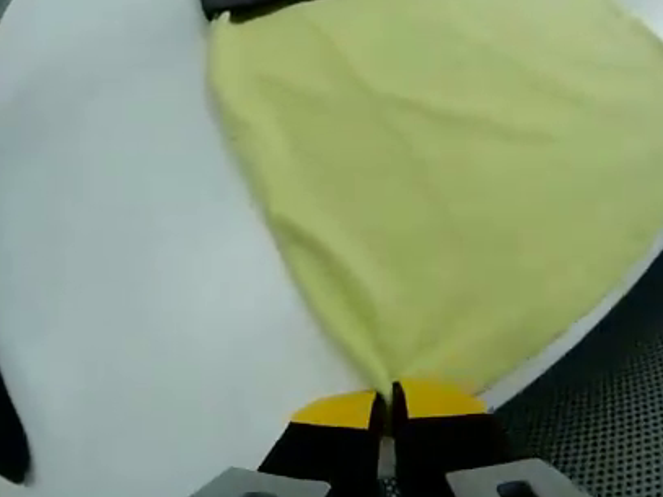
1. Can you tell me which is farther away, pixel <193, 365> or pixel <338, 56>?
Pixel <338, 56>, I'd say.
2. Let me know the depth of the white table at <87, 215>.
Somewhere near 6.1 in.
3. Is the camera more than 4.3 in away from the yellow garment at <445, 149>?
Yes
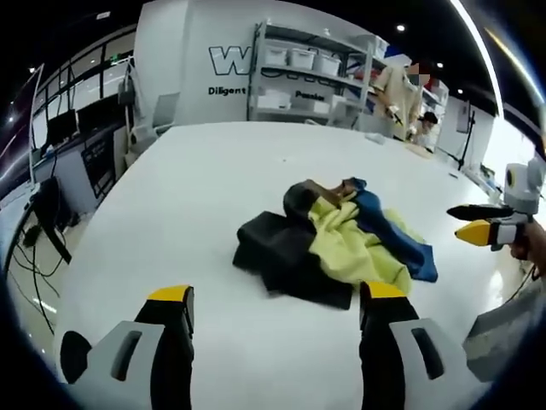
4. Can you tell me which is farther away, pixel <322, 114> or the white worktop at <196, 196>?
Pixel <322, 114>, I'd say.
5. Let me know the depth of pixel <388, 178>.
Somewhere near 20.1 in.
6. Is the camera more than 90 in away from pixel <383, 122>?
No
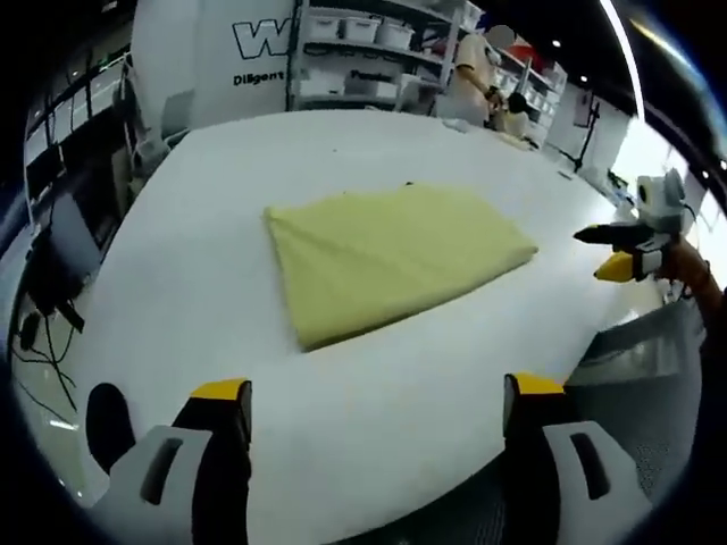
7. Can you tell me which is farther away, pixel <220, 377> or the white table at <205, 273>?
The white table at <205, 273>, I'd say.
8. Let me know the depth of pixel <295, 403>.
Somewhere near 6.3 in.
9. Is the camera more than 4 in away from pixel <327, 352>?
Yes
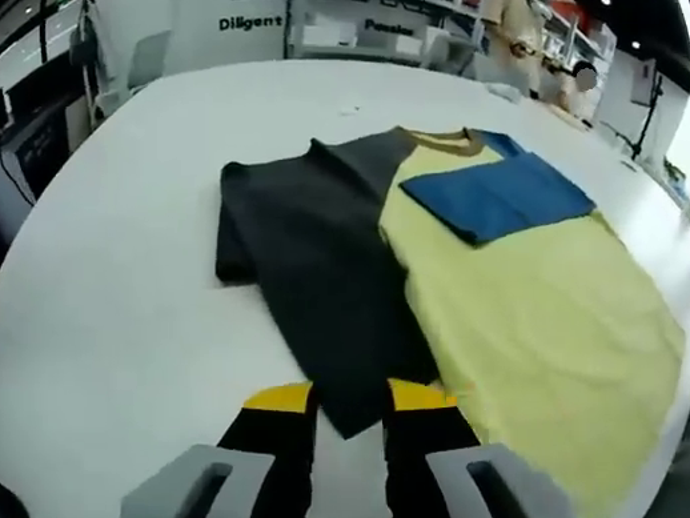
10. Can you tell me which is farther away, pixel <244, 140> or pixel <296, 219>?
Pixel <244, 140>, I'd say.
11. Let me know the depth of pixel <412, 240>.
Somewhere near 7.4 in.
12. Is the camera more than 10 in away from pixel <458, 278>?
No
